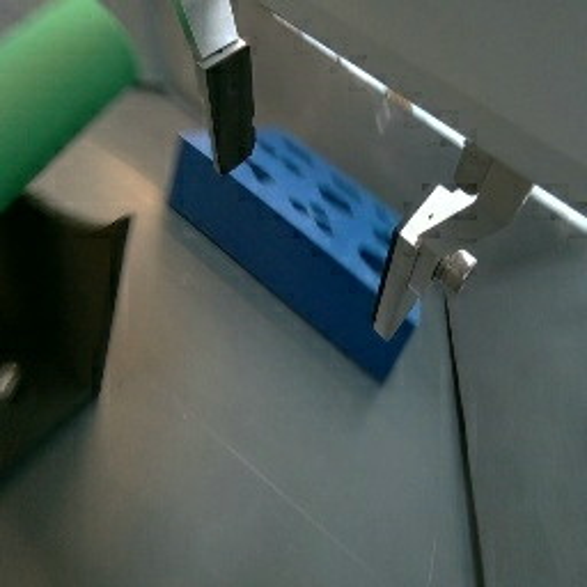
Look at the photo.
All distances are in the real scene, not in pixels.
The distance separating the spot at pixel column 340, row 471 and the spot at pixel column 196, row 143 is roughly twenty-three centimetres.
The segment joining the spot at pixel column 260, row 138 and the spot at pixel column 365, row 143 has a length of eighteen centimetres.
The distance from the camera to the spot at pixel column 67, row 81 is fourteen centimetres.
Measured from the camera, the spot at pixel column 212, row 163 is thirty centimetres away.
Looking at the spot at pixel column 196, row 143 and the spot at pixel column 365, row 143, what sits nearer the lens is the spot at pixel column 196, row 143.
The difference in camera distance, the spot at pixel column 544, row 425 minus the spot at pixel column 340, row 471, is five centimetres.
The spot at pixel column 260, row 138 is at a depth of forty-two centimetres.
The real-world distance between the spot at pixel column 67, row 81 and the spot at pixel column 212, row 163 is approximately sixteen centimetres.
